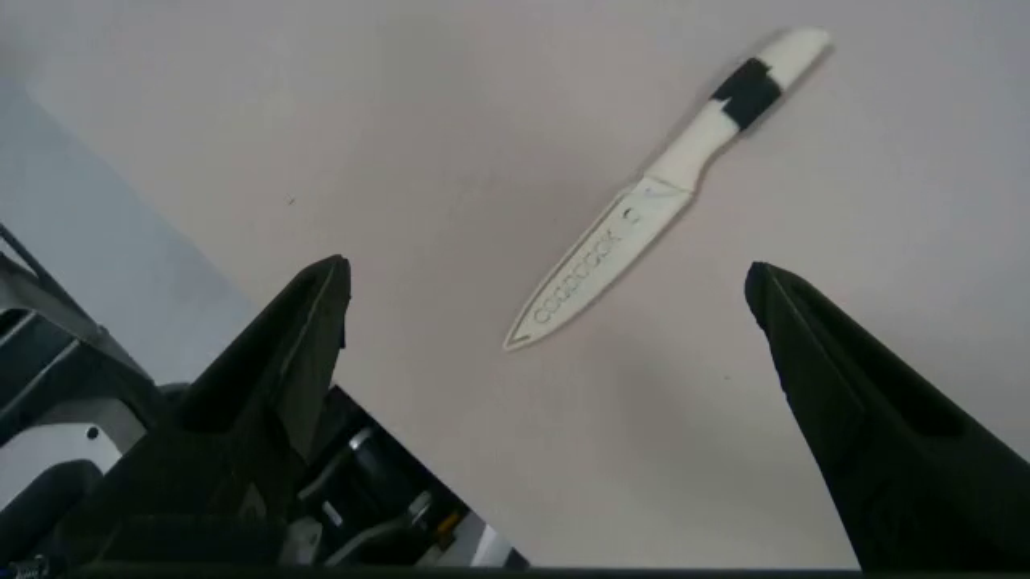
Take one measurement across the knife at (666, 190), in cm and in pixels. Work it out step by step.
Physical size: about 2.4 cm
Edges: (645, 171), (684, 207)
Size in the image = sqrt((684 - 645)^2 + (207 - 171)^2) = 53 px
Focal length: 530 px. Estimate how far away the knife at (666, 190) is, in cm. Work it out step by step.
Depth = focal length * physical size / size in the image = 530 * 2.4 / 53 = 24.0 cm
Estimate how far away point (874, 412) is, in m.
0.079
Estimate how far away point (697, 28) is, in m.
0.254
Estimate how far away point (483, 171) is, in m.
0.263
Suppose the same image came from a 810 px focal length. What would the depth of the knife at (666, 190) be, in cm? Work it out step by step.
Depth = focal length * physical size / size in the image = 810 * 2.4 / 53 = 36.7 cm
